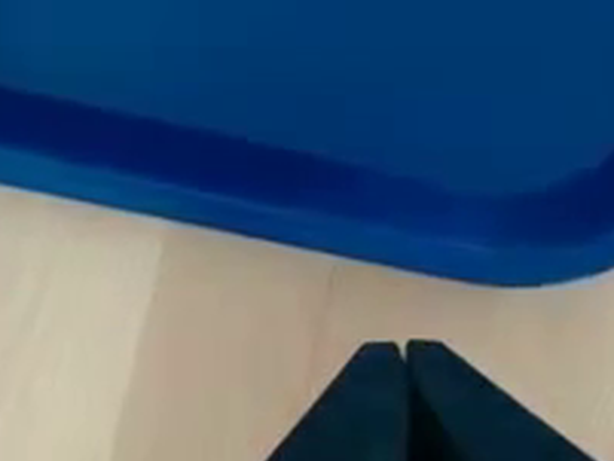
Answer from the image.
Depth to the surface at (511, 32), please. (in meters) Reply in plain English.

The camera sees the surface at (511, 32) at a depth of 0.272 meters.

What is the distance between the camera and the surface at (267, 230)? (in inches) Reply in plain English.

Measured from the camera, the surface at (267, 230) is 10.1 inches away.

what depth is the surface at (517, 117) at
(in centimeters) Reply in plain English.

The camera sees the surface at (517, 117) at a depth of 27.6 centimeters.

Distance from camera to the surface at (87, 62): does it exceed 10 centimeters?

yes

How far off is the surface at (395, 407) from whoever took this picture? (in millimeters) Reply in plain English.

Along the camera's viewing axis, the surface at (395, 407) is 87 millimeters out.

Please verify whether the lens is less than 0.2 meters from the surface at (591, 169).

no

